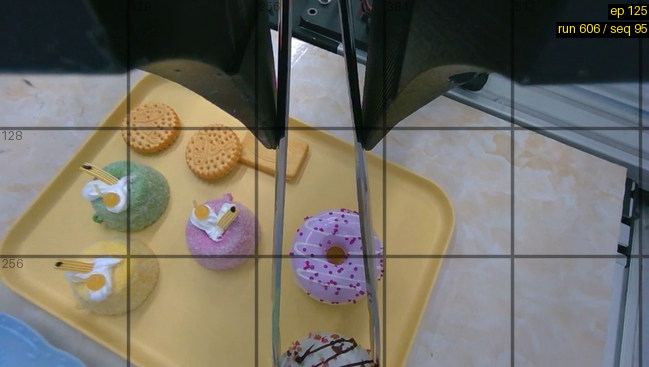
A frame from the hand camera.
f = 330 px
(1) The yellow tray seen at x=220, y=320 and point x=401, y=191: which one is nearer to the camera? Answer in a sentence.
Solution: Of the yellow tray seen at x=220, y=320 and point x=401, y=191, the lower depth value goes to the yellow tray seen at x=220, y=320.
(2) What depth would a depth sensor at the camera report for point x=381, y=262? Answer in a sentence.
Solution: The camera is separated from point x=381, y=262 by 25.0cm.
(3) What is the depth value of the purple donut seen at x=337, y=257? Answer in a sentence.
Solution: Measured from the camera, the purple donut seen at x=337, y=257 is 24.0cm away.
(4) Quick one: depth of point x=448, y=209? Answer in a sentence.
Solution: The picture puts point x=448, y=209 at a depth of 27.6cm.
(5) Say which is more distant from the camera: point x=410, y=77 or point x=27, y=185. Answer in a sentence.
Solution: Of point x=410, y=77 and point x=27, y=185, the one sitting further away is point x=27, y=185.
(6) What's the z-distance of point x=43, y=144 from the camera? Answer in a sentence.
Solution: From the lens, point x=43, y=144 is about 29.1cm away.
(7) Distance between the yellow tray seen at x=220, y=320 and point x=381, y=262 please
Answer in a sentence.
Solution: Measured point to point, the yellow tray seen at x=220, y=320 and point x=381, y=262 are 12.7cm apart.
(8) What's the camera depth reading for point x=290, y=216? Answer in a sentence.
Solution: Seen from the camera, point x=290, y=216 lies at a depth of 27.2cm.
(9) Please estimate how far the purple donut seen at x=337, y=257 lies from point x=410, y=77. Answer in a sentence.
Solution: The distance separating the purple donut seen at x=337, y=257 and point x=410, y=77 is roughly 18.5cm.
